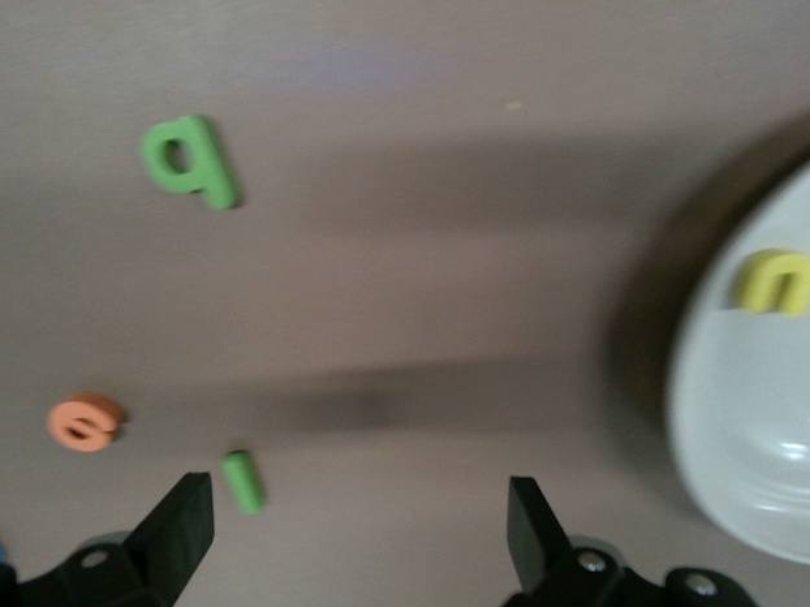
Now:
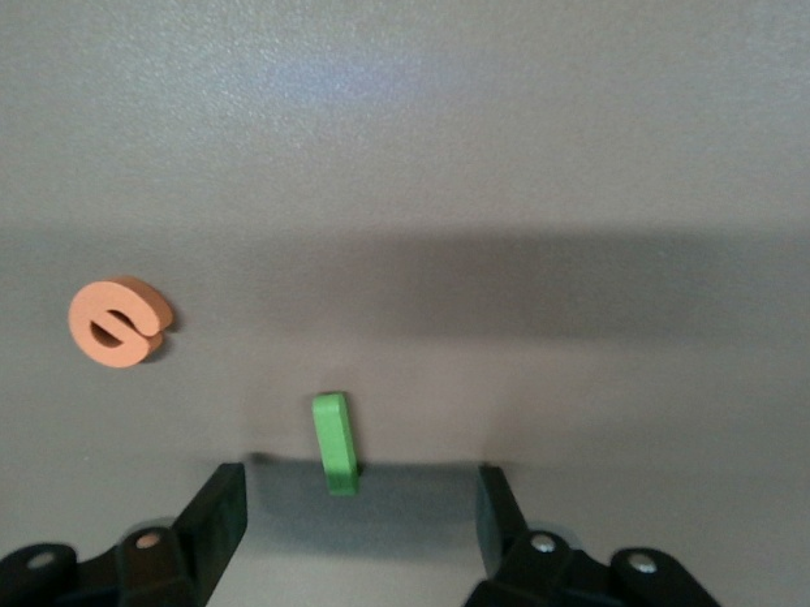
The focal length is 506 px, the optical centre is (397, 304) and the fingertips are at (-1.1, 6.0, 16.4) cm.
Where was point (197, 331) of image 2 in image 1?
[142, 420]
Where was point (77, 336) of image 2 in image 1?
[55, 437]
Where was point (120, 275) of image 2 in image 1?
[81, 392]
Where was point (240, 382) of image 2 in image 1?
[176, 448]
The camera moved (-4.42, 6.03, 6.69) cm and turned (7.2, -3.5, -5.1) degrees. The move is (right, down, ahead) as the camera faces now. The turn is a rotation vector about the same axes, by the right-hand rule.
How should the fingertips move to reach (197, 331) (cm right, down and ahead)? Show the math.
Match in image 1: (142, 420)
Lens distortion: small
With the camera's turn undone = (142, 420) rotated by (-7.2, 3.5, 5.1) degrees = (160, 462)
Parallax in y = 462 - 331 = 131 px
Pixels from centre = 462 - 304 = 158 px
Depth = (focal length · move down - pixels from centre · move ahead) / parallax = (506 · 6.03 - 158 · 6.69) / 131 = (3051.18 - 1057.02) / 131 = 1994.16 / 131 = 15.2 cm
Right of the camera = (x - centre x) · depth / focal length = (197 - 397) · 15.2 / 506 = -6.0 cm
Down from the camera = (y - centre y) · depth / focal length = (331 - 304) · 15.2 / 506 = 0.8 cm
Offset = (right, down, depth) - fingertips = (-6.0, 0.8, 15.2) - (-1.1, 6.0, 16.4) = (-4.9, -5.2, -1.2) cm
Would the fingertips close on that exact spot? no
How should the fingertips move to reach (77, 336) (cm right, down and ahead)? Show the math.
Match in image 1: (55, 437)
Lens distortion: small
With the camera's turn undone = (55, 437) rotated by (-7.2, 3.5, 5.1) degrees = (74, 471)
Parallax in y = 471 - 336 = 135 px
Pixels from centre = 471 - 304 = 167 px
Depth = (focal length · move down - pixels from centre · move ahead) / parallax = (506 · 6.03 - 167 · 6.69) / 135 = (3051.18 - 1117.23) / 135 = 1933.95 / 135 = 14.3 cm
Right of the camera ≈ -9.2 cm
Down from the camera ≈ 0.9 cm
Offset = (right, down, depth) - fingertips = (-9.2, 0.9, 14.3) - (-1.1, 6.0, 16.4) = (-8.1, -5.1, -2.1) cm
Would the fingertips close on that exact spot? no
